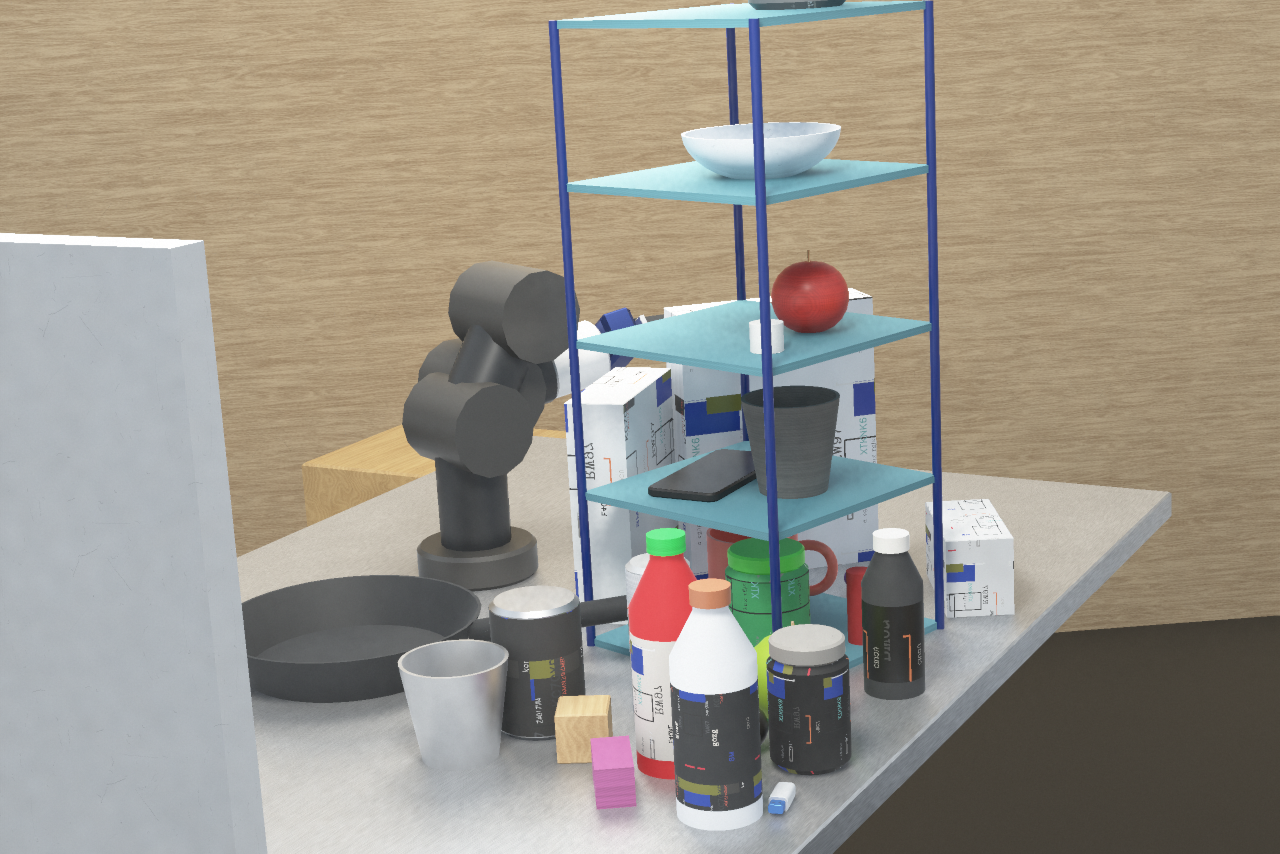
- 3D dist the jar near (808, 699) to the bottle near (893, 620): 17 centimeters
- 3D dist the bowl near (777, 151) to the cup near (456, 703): 52 centimeters
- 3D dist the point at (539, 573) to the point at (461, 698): 51 centimeters
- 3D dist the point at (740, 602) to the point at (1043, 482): 67 centimeters
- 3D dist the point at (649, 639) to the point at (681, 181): 42 centimeters
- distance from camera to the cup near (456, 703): 158 centimeters
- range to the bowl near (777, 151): 168 centimeters
